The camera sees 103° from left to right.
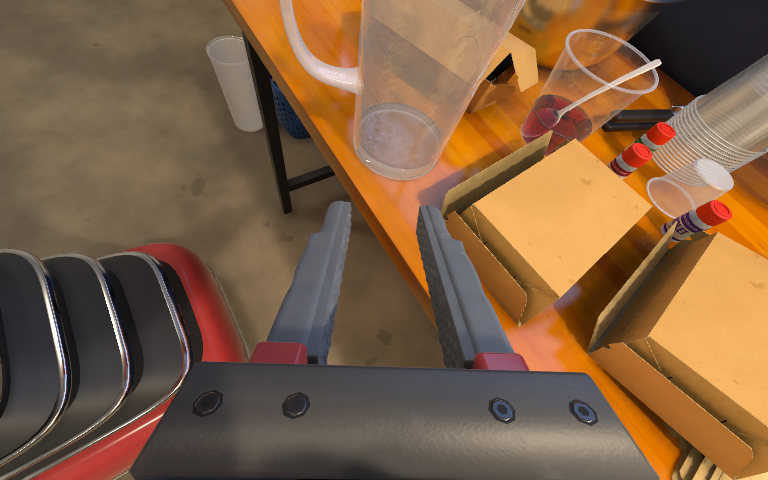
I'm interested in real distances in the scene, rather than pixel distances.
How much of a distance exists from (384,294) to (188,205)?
743mm

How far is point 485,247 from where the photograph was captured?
242 mm

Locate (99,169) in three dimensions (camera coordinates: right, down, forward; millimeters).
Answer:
(-985, -244, 1055)

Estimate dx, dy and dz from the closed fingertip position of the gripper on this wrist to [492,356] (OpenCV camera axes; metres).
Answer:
(0.027, 0.042, -0.091)

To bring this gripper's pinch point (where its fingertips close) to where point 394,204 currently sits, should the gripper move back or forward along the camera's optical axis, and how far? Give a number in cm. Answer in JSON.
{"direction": "forward", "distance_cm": 12.3}

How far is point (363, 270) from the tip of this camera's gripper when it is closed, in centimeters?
90.1

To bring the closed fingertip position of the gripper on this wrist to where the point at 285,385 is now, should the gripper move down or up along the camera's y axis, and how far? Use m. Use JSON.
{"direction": "down", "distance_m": 0.040}

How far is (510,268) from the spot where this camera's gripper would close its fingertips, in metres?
0.129

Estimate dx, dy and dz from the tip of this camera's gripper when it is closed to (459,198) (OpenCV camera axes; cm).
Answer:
(6.9, -2.5, 11.0)

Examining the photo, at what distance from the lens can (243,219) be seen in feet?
3.495

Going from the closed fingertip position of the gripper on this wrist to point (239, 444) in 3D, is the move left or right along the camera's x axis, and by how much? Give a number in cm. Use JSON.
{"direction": "left", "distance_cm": 2.3}

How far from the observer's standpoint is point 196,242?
100.0 centimetres

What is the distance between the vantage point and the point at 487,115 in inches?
14.74

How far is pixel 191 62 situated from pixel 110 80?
31.5cm

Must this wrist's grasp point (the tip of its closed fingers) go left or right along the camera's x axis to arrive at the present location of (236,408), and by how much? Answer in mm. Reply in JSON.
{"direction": "left", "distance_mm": 26}

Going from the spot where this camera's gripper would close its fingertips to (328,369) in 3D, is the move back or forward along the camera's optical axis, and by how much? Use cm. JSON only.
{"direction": "back", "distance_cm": 10.7}

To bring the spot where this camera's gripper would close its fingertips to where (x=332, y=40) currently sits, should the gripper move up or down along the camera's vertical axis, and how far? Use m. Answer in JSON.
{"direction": "up", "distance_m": 0.241}

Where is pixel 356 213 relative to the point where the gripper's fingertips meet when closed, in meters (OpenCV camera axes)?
(-0.105, -0.088, 0.989)

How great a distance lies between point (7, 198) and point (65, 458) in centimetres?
92.7

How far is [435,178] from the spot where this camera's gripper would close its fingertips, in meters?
0.164
